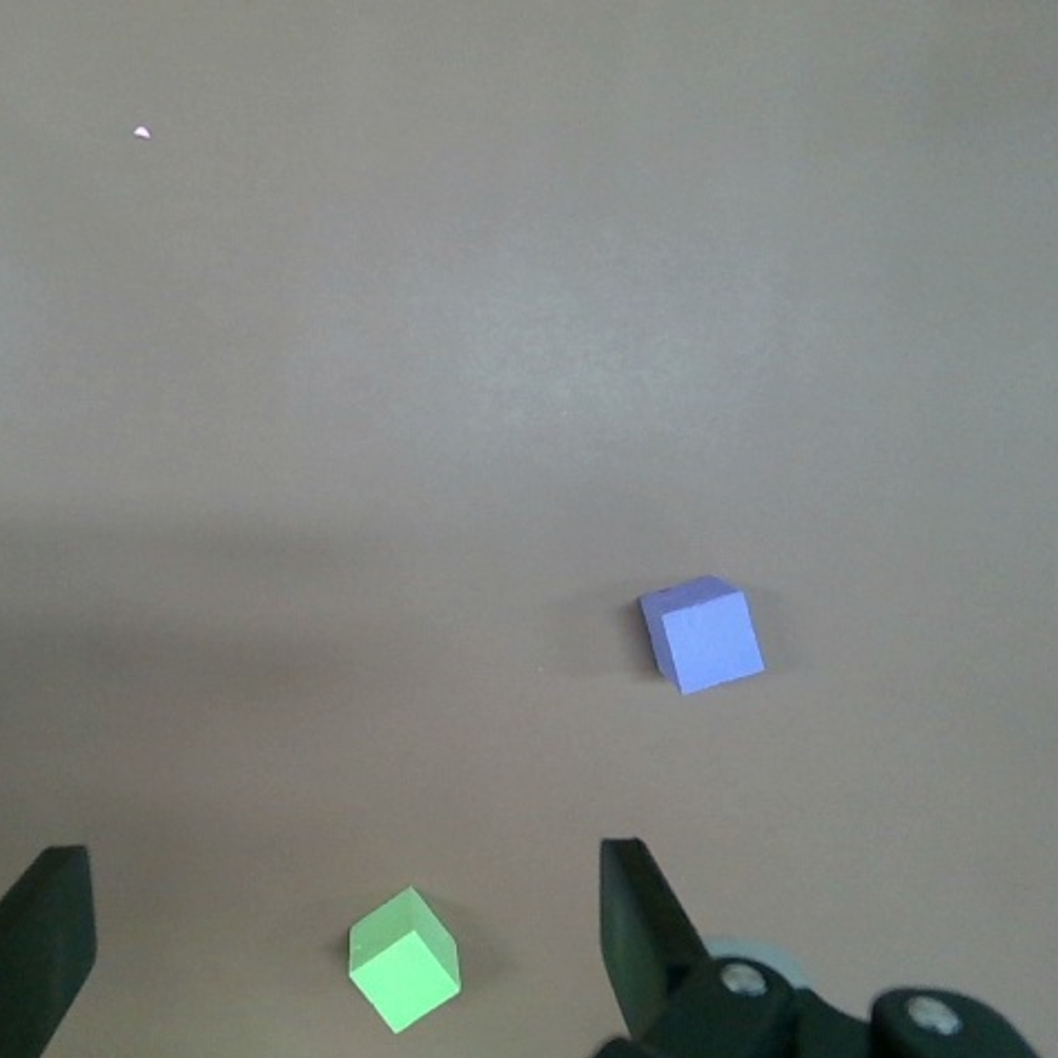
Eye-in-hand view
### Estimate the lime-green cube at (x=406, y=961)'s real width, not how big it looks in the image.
78 mm.

